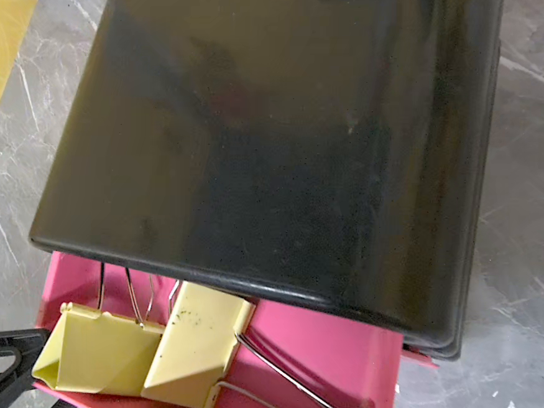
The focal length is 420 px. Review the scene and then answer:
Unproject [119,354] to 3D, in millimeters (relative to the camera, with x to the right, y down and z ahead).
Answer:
(-68, 63, 178)

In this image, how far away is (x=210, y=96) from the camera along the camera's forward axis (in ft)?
0.553

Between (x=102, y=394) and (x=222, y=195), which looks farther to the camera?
(x=102, y=394)

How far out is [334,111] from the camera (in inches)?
5.71

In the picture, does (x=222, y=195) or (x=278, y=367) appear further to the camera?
(x=278, y=367)

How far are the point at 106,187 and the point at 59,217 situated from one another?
0.028m

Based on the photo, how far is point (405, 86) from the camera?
0.140m

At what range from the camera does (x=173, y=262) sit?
14.9cm

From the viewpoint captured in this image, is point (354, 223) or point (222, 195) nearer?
point (354, 223)

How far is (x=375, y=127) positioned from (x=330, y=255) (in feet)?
0.135

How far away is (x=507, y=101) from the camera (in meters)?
0.314

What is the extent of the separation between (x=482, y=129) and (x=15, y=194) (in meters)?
0.527

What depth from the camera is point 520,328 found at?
26.4cm

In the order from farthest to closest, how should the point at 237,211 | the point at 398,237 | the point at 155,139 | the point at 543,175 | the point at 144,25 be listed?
1. the point at 543,175
2. the point at 144,25
3. the point at 155,139
4. the point at 237,211
5. the point at 398,237

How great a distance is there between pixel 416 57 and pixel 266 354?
0.126 meters

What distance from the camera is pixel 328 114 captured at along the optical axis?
0.146 m

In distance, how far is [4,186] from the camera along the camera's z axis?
51.5cm

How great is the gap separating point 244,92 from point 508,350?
0.221 meters

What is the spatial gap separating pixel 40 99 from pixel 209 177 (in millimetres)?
497

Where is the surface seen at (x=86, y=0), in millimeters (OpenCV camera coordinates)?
(-258, -259, 577)

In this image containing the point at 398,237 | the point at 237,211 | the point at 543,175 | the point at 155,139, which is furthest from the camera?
the point at 543,175

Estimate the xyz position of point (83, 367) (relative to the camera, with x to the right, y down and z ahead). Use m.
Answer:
(-0.082, 0.066, 0.171)

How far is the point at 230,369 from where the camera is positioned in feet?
0.623
